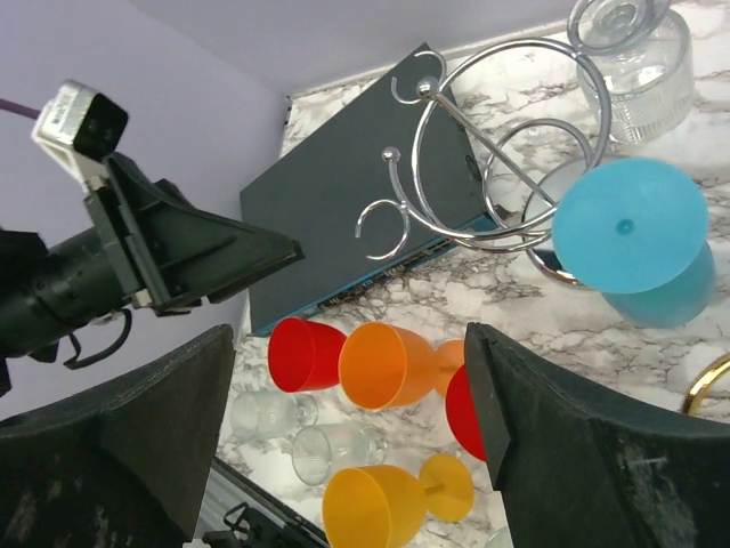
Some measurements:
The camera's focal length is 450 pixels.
Ignoring sideways offset, the gold hook seen at <690, 400> is ahead of the fingertips along the gripper's axis by 9.0 cm.
Relative to my fingers, the gold hook seen at <690, 400> is on my right.
